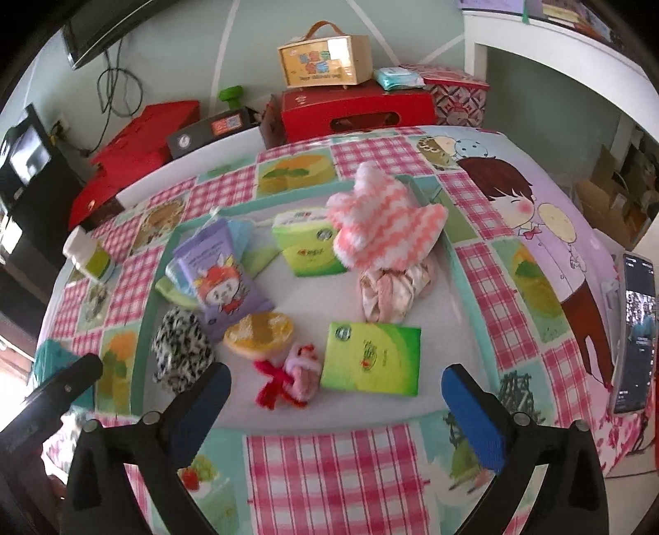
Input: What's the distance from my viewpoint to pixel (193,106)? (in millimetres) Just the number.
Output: 468
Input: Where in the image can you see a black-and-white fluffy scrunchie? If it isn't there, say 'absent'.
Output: (181,350)
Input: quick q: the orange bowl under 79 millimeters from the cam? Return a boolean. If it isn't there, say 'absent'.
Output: absent
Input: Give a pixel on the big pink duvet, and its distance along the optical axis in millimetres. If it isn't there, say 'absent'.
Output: absent
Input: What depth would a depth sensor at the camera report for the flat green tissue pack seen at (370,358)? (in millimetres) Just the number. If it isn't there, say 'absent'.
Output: 156
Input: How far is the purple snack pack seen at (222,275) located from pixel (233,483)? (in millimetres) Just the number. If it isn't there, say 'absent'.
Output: 173
